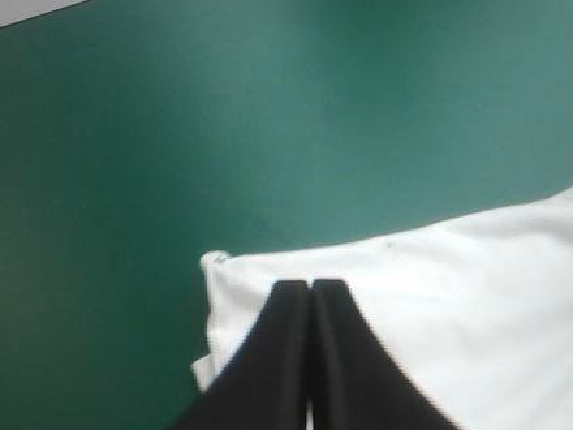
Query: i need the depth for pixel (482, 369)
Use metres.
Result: 0.397 metres
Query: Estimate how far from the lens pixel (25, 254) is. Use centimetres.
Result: 46.3 centimetres
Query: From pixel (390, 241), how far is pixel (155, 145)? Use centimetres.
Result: 18.9 centimetres
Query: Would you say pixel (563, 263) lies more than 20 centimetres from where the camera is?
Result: yep
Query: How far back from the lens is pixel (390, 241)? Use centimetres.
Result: 43.1 centimetres
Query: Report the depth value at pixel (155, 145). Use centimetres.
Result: 48.4 centimetres
